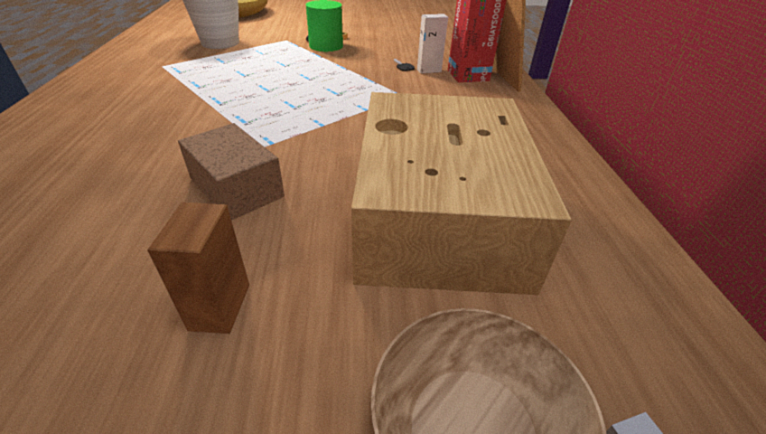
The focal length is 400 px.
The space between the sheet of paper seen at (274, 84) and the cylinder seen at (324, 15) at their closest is 10mm.
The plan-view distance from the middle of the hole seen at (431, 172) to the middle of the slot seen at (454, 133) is 59mm.
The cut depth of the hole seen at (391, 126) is 11mm.
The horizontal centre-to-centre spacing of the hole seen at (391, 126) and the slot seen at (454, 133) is 50mm.
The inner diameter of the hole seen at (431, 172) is 9mm.
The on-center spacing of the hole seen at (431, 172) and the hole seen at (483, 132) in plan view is 74mm.
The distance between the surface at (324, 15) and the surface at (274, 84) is 163mm.
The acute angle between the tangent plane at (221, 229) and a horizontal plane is 90°.
